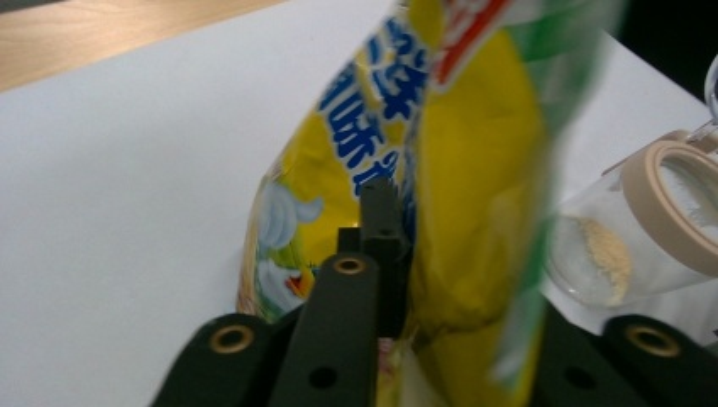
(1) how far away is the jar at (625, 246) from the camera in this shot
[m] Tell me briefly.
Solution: 0.21 metres or so.
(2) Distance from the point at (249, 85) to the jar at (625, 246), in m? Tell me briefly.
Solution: Looks like 0.27 metres.
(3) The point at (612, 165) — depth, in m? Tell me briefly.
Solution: Close to 0.34 metres.
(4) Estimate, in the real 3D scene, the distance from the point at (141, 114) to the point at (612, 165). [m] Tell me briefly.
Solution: I get 0.39 metres.
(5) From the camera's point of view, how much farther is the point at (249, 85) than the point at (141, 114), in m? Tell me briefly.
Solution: About 0.04 metres.
